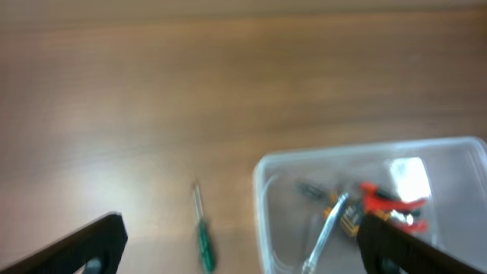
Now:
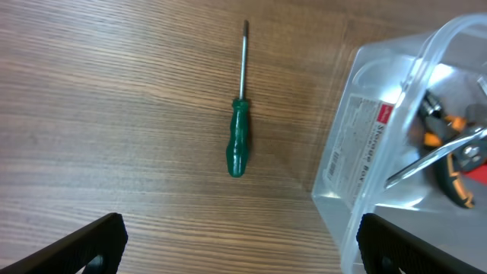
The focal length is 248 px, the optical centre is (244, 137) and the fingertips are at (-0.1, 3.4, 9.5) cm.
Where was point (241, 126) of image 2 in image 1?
[203, 237]
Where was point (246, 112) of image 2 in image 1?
[204, 227]
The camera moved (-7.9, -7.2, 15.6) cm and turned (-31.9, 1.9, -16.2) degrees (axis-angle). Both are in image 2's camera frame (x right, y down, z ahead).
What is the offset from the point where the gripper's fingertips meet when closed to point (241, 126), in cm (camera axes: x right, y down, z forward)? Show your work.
Match in image 1: (203, 237)
Lens distortion: small
With the camera's turn undone = (203, 237) rotated by (31.9, -1.9, 16.2) degrees = (191, 80)
Shift in x = 191 - 241 = -50 px
Pixels from centre = 191 - 244 = -53 px
Depth = (focal length * move right - pixels from centre * move ahead) / shift = (248 * (-7.9) - (-53) * 15.6) / (-50) = (-1959.2 - (-826.8)) / (-50) = -1132.4 / (-50) = 22.6 cm
Right of the camera = (x - centre x) * depth / focal length = (241 - 244) * 22.6 / 248 = -0.3 cm
Down from the camera = (y - centre y) * depth / focal length = (126 - 137) * 22.6 / 248 = -1.0 cm
Offset = (right, down, depth) - fingertips = (-0.3, -1.0, 22.6) - (-0.1, 3.4, 9.5) = (-0.2, -4.4, 13.1) cm
Is that point where the fingertips would close? no
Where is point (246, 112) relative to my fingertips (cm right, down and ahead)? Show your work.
Match in image 1: (204, 227)
Lens distortion: small
With the camera's turn undone = (204, 227) rotated by (31.9, -1.9, 16.2) degrees = (193, 71)
Shift in x = 193 - 246 = -53 px
Pixels from centre = 193 - 244 = -51 px
Depth = (focal length * move right - pixels from centre * move ahead) / shift = (248 * (-7.9) - (-51) * 15.6) / (-53) = (-1959.2 - (-795.6)) / (-53) = -1163.6 / (-53) = 22.0 cm
Right of the camera = (x - centre x) * depth / focal length = (246 - 244) * 22.0 / 248 = 0.2 cm
Down from the camera = (y - centre y) * depth / focal length = (112 - 137) * 22.0 / 248 = -2.2 cm
Offset = (right, down, depth) - fingertips = (0.2, -2.2, 22.0) - (-0.1, 3.4, 9.5) = (0.3, -5.6, 12.5) cm
Is that point where the fingertips would close? no
